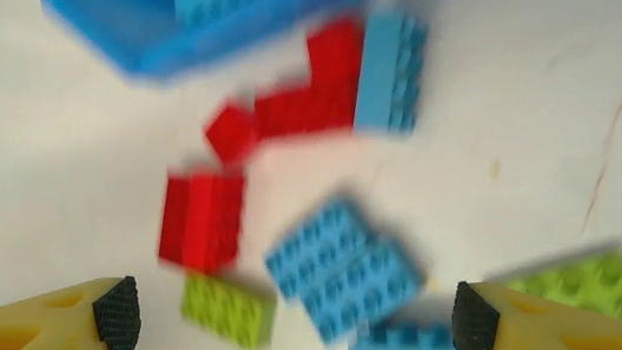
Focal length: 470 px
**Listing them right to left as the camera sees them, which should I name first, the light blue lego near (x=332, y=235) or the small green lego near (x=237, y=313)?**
The light blue lego.

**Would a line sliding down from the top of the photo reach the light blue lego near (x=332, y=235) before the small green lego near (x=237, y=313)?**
Yes.

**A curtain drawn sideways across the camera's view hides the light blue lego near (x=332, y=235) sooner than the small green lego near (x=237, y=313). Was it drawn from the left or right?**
Right.

